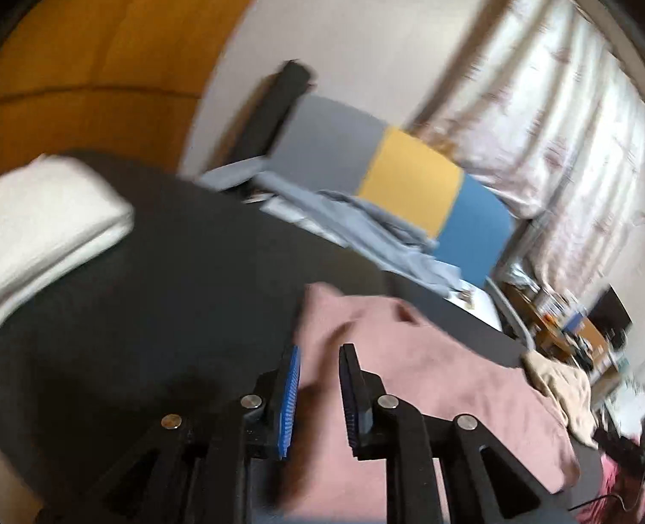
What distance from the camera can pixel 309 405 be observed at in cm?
17.4

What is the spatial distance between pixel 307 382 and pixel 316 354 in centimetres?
3.0

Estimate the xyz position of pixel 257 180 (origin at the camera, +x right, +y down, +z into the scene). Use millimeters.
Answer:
(-214, -272, 824)

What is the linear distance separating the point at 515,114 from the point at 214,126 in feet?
4.89

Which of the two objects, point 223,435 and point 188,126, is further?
point 188,126

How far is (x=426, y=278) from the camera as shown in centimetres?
79.9

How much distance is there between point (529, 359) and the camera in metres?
0.47

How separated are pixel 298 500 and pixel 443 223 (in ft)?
3.53

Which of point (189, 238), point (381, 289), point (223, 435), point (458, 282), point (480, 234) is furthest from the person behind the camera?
point (480, 234)

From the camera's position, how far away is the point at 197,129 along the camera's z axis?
114.8 centimetres

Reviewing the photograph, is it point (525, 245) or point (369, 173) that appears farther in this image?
point (525, 245)

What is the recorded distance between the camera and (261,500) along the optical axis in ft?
0.37

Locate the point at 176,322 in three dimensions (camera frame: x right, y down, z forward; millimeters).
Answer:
(-130, 52, 205)

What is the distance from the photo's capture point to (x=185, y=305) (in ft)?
0.74

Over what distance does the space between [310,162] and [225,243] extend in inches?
27.82

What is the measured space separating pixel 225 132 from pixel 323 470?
138.7cm

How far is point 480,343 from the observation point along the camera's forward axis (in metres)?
0.45

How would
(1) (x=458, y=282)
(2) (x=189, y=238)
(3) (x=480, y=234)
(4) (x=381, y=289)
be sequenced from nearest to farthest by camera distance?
(2) (x=189, y=238) → (4) (x=381, y=289) → (1) (x=458, y=282) → (3) (x=480, y=234)

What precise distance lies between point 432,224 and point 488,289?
0.44 metres

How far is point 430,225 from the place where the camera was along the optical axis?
3.290 feet

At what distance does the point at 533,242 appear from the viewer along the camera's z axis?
1.15 m

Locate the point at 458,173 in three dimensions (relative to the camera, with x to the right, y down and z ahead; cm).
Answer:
(58.2, -38.7, 97.9)

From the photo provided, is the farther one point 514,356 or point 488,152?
point 488,152
